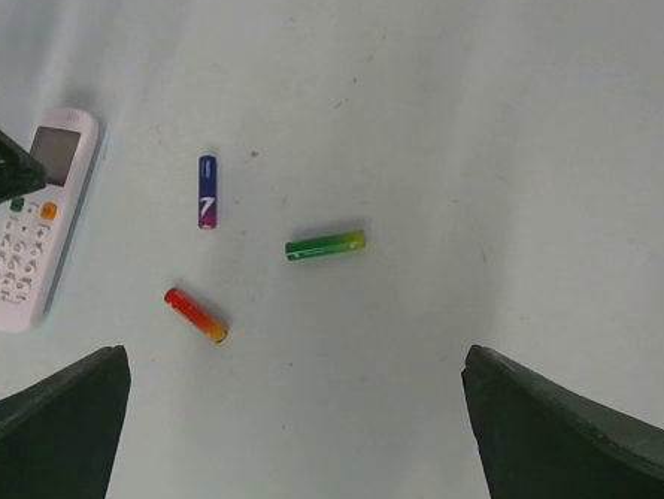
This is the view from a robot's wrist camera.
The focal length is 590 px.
In the actual world, the surface at <420, 425> is how far from the surface at <605, 171> (centimetres)?
15.4 centimetres
Estimate depth: the surface at <166, 163>. I need it in centimetres.
36.0 centimetres
What distance separates the surface at <499, 422> from the camera (centimetres)?
12.5 centimetres
depth from camera for the surface at <572, 90>
I need it in centimetres.
30.8 centimetres
Give me the depth of the surface at <605, 171>. I need it in centimetres.
29.5 centimetres
How far away does the surface at <420, 425> sit from the point where this was shot (centimetres)?
28.8 centimetres
How far is the surface at <572, 90> from the surface at <499, 422> (centimetres)?
23.3 centimetres
